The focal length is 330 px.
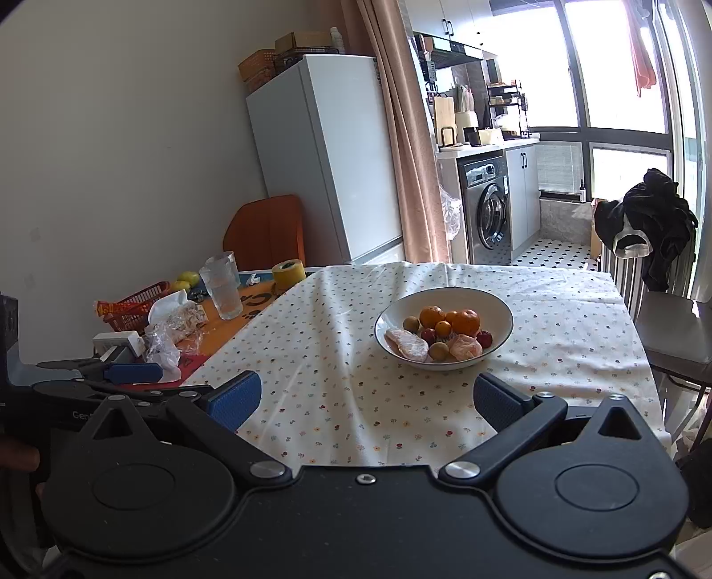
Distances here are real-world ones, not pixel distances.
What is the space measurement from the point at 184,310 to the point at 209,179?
3.135 feet

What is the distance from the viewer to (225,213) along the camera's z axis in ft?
4.851

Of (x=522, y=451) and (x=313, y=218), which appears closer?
(x=522, y=451)

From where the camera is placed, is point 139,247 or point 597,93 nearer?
point 139,247

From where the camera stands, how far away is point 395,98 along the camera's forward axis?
1.287 metres

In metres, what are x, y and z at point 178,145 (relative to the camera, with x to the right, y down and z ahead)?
(-0.852, -0.673, 1.228)

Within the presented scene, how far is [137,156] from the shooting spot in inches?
43.41

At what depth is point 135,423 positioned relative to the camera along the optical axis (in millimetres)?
63

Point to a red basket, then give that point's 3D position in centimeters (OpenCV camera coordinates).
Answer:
(138, 305), at (-59.1, 3.2, 71.6)

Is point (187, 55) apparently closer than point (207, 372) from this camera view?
No

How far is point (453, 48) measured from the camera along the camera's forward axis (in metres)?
1.680

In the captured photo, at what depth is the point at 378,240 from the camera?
143.3 centimetres

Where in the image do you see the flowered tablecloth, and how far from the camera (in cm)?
[338, 356], 49.5 cm

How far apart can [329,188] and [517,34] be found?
8.281ft

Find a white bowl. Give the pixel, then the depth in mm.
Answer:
[499, 307], 488 mm

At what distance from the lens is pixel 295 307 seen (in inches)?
27.53

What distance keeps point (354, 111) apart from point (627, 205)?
1.161 metres

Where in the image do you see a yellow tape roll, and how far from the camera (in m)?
(289, 275), 0.802 m

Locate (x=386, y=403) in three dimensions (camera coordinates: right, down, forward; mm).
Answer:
(26, 139, 402)

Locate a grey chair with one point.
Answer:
[672,339]

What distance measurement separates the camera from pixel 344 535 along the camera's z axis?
0.041 meters

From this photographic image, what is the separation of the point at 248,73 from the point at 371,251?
1059 mm
